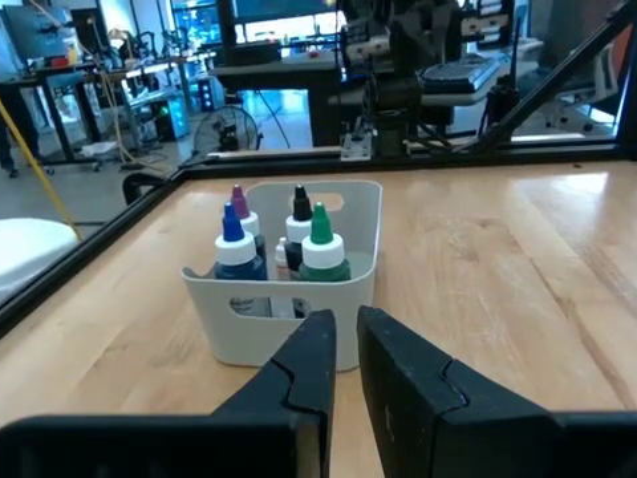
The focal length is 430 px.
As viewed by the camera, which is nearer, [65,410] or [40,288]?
[65,410]

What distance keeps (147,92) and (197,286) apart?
14.305ft

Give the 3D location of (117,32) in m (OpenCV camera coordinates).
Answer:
(-1.762, -1.806, 3.690)

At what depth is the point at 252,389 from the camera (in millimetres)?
65

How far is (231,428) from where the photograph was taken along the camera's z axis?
35 mm

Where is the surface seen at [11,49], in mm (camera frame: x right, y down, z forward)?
(-2532, -1558, 3427)

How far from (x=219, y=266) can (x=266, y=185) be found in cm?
16.1

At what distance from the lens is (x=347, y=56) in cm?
49.3

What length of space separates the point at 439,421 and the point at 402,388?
0.045 feet

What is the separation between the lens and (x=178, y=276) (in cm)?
45.9

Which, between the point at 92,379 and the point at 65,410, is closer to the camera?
the point at 65,410

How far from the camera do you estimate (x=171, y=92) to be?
414.1cm

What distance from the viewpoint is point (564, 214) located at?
0.519 metres

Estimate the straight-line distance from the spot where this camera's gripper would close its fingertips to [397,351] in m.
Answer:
0.031

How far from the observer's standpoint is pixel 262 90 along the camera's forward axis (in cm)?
121.4

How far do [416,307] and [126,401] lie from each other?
24.1 cm

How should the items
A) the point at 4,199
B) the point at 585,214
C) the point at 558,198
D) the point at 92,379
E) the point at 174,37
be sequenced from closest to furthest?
the point at 92,379 < the point at 585,214 < the point at 558,198 < the point at 4,199 < the point at 174,37

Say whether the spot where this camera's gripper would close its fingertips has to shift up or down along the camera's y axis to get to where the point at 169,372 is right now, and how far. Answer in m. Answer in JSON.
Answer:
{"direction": "down", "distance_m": 0.083}

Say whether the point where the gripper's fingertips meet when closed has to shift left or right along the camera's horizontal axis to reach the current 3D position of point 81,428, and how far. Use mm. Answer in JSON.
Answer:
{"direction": "left", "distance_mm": 26}

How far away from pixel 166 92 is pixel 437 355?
451.3 centimetres

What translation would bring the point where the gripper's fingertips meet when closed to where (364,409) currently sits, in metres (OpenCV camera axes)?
(0.024, 0.091, 0.171)

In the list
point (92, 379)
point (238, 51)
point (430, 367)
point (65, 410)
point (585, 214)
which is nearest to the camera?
point (430, 367)

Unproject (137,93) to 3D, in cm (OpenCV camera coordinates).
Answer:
(-174.8, -139.9, 407.5)

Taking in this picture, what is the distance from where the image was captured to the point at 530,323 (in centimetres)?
34.5

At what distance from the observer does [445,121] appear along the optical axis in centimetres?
98.6

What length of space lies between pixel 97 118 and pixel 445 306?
169.68 inches

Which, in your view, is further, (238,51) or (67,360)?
(238,51)
